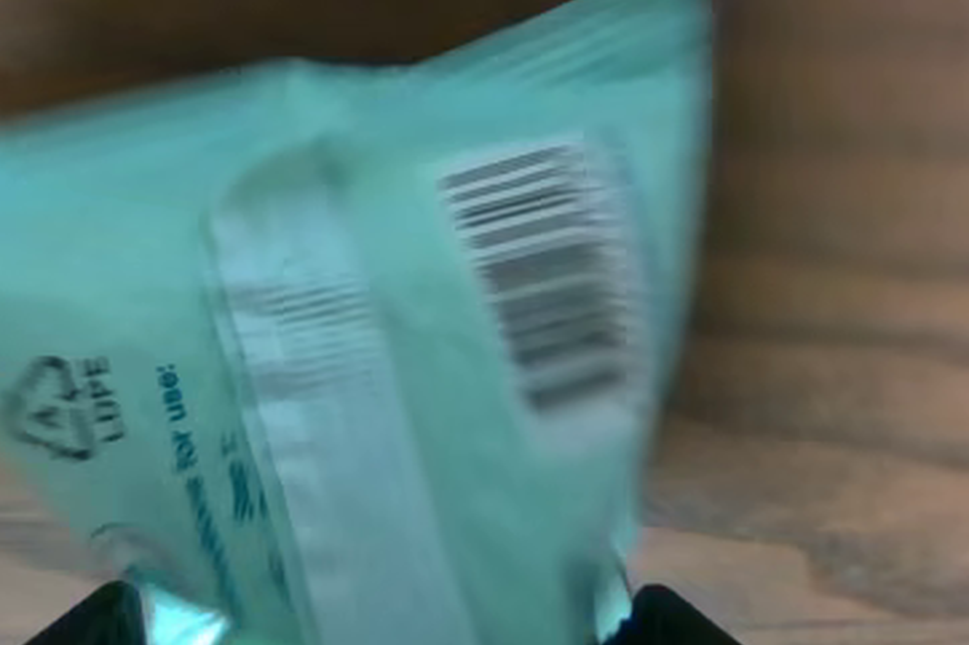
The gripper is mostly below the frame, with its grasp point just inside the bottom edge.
> To get the packet at (282, 287) straight ahead of the gripper, up or down in its camera view? Answer in a sentence.
It has to go up to point at the packet at (282, 287).
> If the hand keeps moving straight where it points, how far until the fingertips are level with the packet at (282, 287)? Tell me briefly.
0.010 m in the pointing direction.
> side-to-side offset of the packet at (282, 287) from fingertips
Tell me briefly.
For the packet at (282, 287): 0.009 m left.
